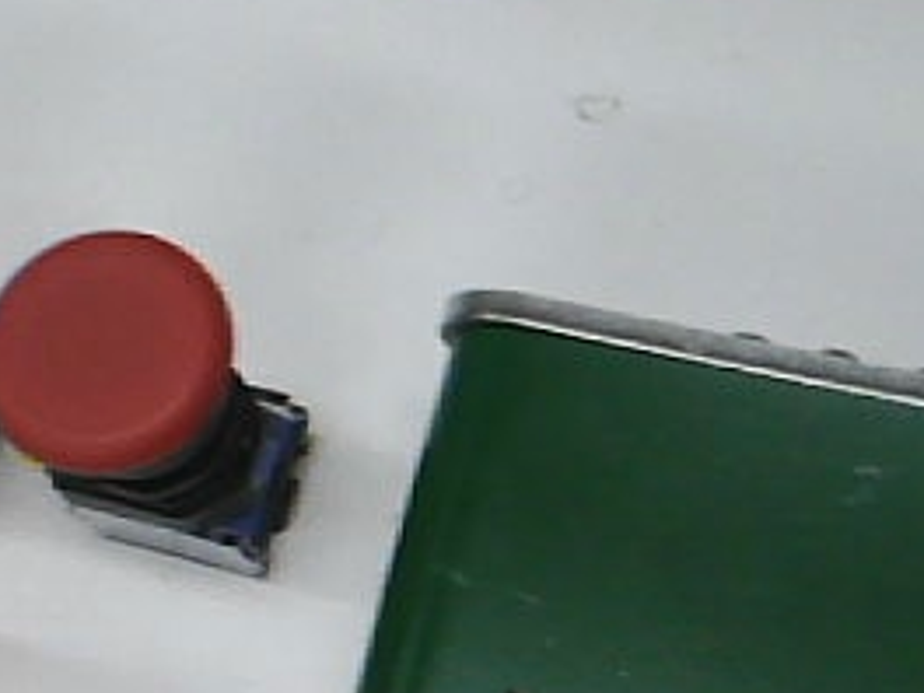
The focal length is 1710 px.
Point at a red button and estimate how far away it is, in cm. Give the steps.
Pixel: (106, 365)
Opposite edges: (105, 232), (105, 474)
Size in pixels = 474 - 232 = 242 px
True size ≈ 3.7 cm
Depth = focal length · true size / size in pixels = 1710 · 3.7 / 242 = 26.1 cm
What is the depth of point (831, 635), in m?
0.242
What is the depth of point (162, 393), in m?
0.249
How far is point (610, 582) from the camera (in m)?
0.245
